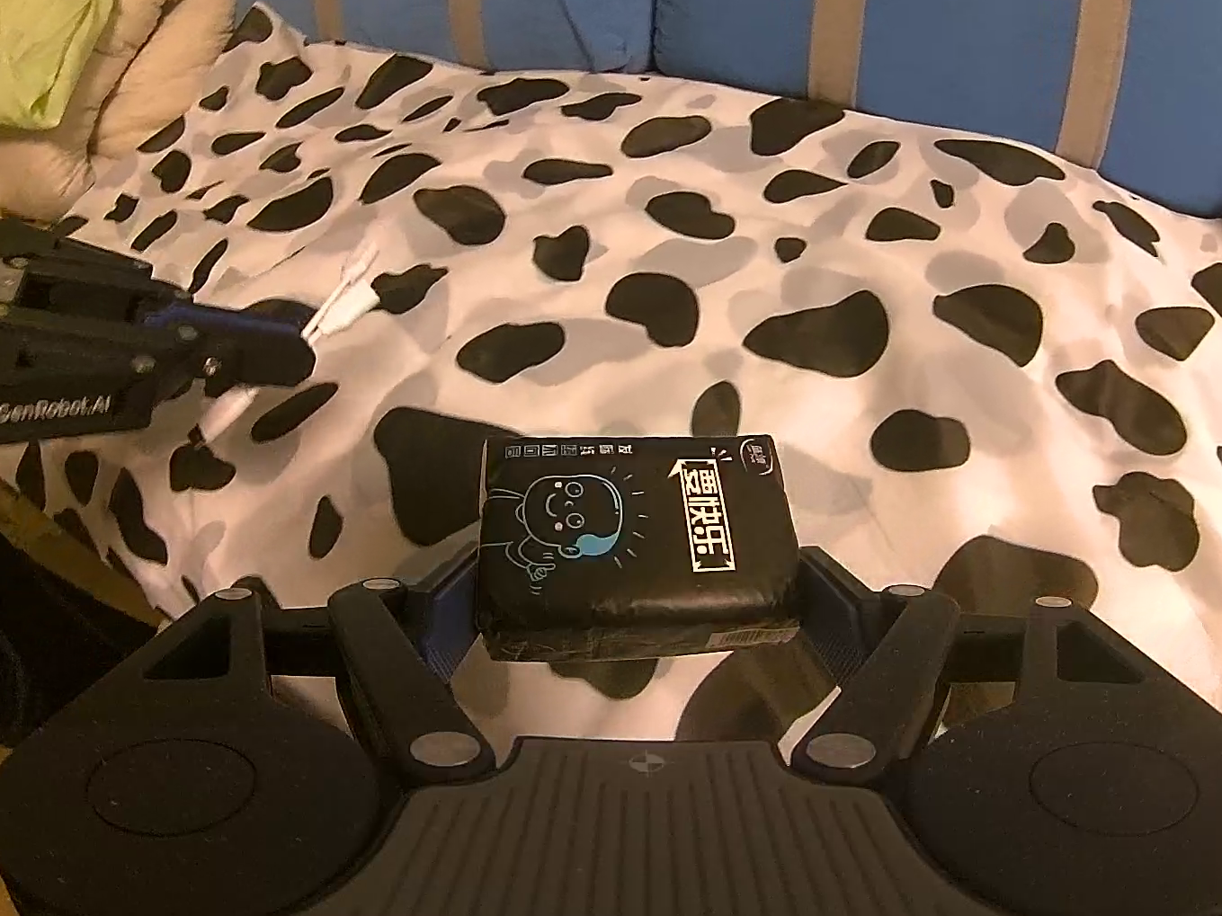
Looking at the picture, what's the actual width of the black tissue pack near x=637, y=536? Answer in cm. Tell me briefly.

Around 6.0 cm, I'd say.

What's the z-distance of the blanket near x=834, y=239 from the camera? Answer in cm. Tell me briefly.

About 42.6 cm.

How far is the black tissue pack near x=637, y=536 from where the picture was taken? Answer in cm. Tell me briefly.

About 12.3 cm.

